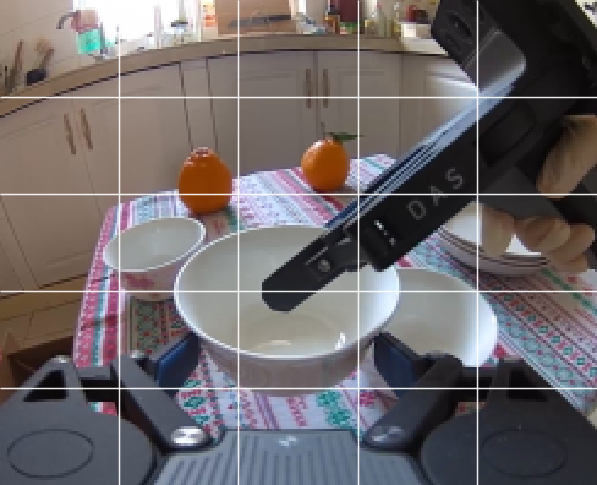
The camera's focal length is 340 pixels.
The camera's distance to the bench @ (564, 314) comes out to 27 centimetres.
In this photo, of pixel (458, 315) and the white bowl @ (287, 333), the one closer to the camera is the white bowl @ (287, 333).
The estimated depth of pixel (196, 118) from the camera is 104 centimetres.
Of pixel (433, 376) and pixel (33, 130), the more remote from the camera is pixel (33, 130).
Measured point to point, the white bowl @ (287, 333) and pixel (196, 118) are 103 centimetres apart.
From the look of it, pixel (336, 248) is 13 centimetres from the camera.
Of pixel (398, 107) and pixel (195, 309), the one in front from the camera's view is pixel (195, 309).
